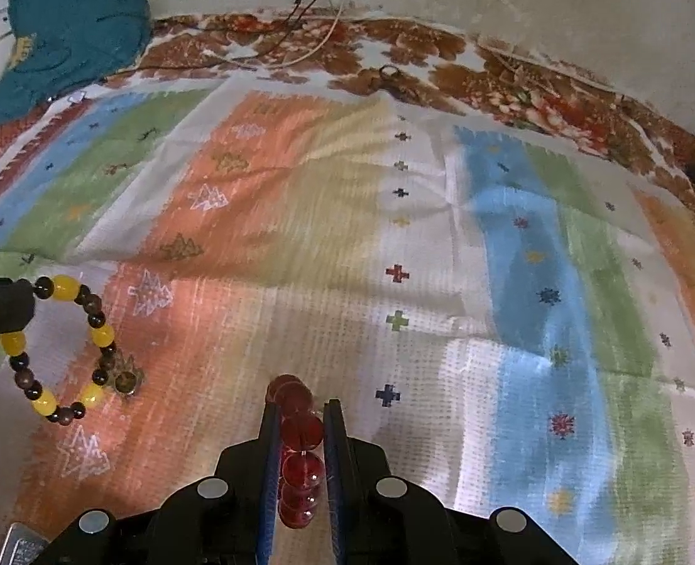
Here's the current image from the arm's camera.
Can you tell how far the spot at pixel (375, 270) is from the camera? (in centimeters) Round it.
32 centimeters
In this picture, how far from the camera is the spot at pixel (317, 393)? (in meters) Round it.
0.25 meters
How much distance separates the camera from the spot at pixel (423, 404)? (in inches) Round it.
10 inches
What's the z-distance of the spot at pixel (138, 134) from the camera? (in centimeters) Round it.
44 centimeters
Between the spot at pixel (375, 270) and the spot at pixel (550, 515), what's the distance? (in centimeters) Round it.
23 centimeters
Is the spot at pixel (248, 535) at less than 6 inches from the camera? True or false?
true
